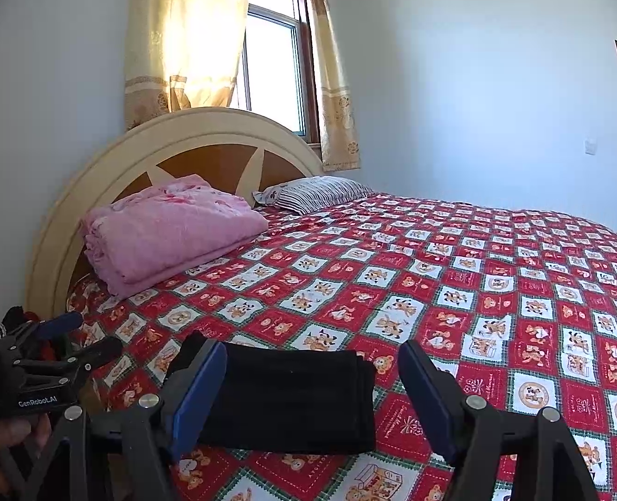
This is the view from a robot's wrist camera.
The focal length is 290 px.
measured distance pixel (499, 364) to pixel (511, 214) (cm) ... 109.5
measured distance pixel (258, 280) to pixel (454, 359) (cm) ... 48.2
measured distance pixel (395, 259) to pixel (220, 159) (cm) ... 96.5
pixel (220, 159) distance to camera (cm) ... 127.3
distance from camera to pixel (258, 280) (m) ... 0.695
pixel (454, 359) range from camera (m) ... 0.384
